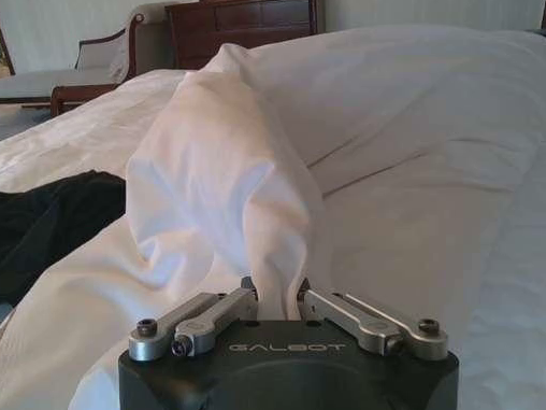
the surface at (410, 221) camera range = 44.6 cm
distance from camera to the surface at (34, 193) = 65.0 cm
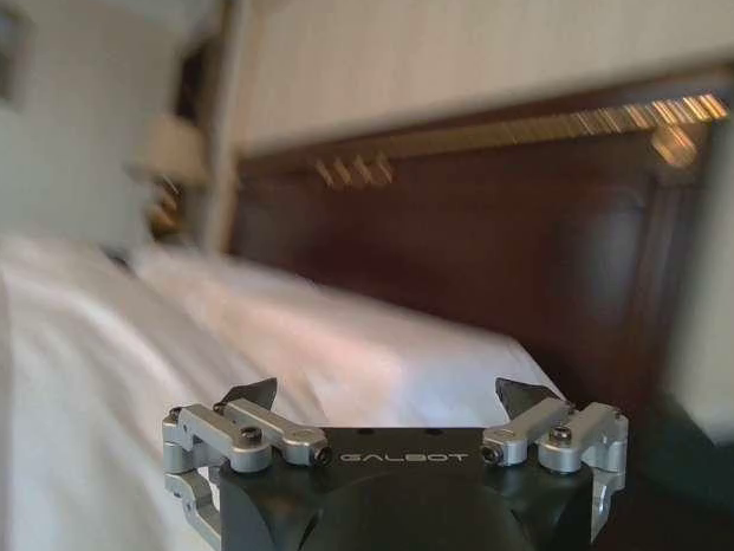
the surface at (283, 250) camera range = 179.6 cm
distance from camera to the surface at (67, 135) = 324.7 cm
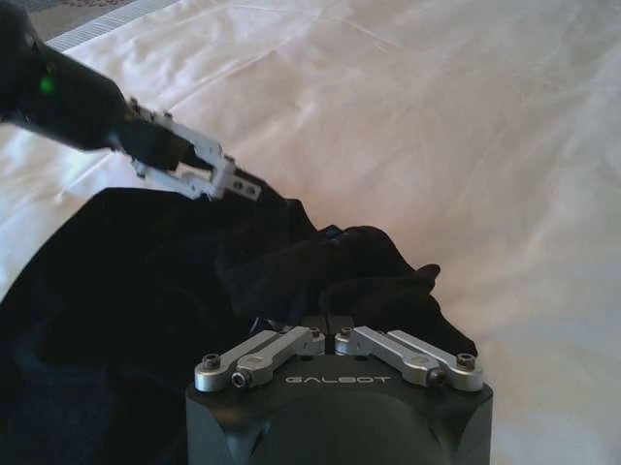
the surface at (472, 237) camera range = 33.5 cm
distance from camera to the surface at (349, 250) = 27.8 cm
